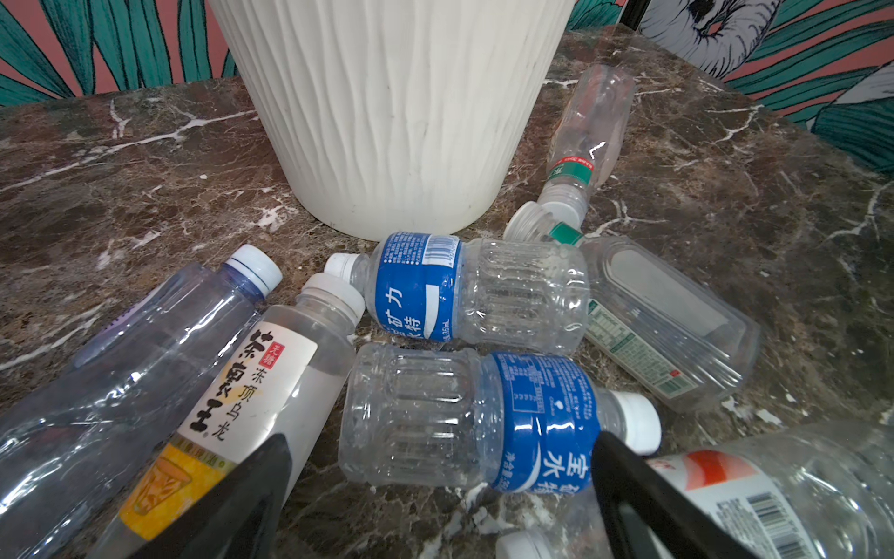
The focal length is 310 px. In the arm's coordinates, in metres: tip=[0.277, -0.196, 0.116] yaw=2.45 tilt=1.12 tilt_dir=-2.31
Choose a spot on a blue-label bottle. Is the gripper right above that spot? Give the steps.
Blue-label bottle: at (464, 420)
Where the gripper would land: (423, 475)
Error right in the picture ≈ 0.018 m
Error up in the picture ≈ 0.019 m
Picture right, in the arm's axes = (cos(yaw), sin(yaw)) = (cos(2.45), sin(2.45)) = (-0.770, 0.638)
Picture up, in the arm's axes = (-sin(yaw), cos(yaw)) = (-0.638, -0.770)
Move = error right * picture right + error up * picture up = 0.018 * (-0.770, 0.638) + 0.019 * (-0.638, -0.770) = (-0.026, -0.003) m
Target = tip + move = (0.277, -0.196) + (-0.026, -0.003) = (0.251, -0.199) m
Length of the move = sqrt((-0.026)^2 + (-0.003)^2) = 0.026 m
Lined up (within 0.02 m)? 0.026 >= 0.02, so no
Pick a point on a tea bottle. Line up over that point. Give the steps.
Tea bottle: at (252, 387)
Where the gripper would land: (423, 475)
Error right in the picture ≈ -0.078 m
Error up in the picture ≈ 0.030 m
Picture right, in the arm's axes = (cos(yaw), sin(yaw)) = (cos(2.45), sin(2.45)) = (-0.770, 0.638)
Picture up, in the arm's axes = (-sin(yaw), cos(yaw)) = (-0.638, -0.770)
Move = error right * picture right + error up * picture up = -0.078 * (-0.770, 0.638) + 0.030 * (-0.638, -0.770) = (0.041, -0.073) m
Target = tip + move = (0.277, -0.196) + (0.041, -0.073) = (0.318, -0.269) m
Length of the move = sqrt(0.041^2 + (-0.073)^2) = 0.084 m
Lined up before moving (within 0.02 m)? 0.084 >= 0.02, so no
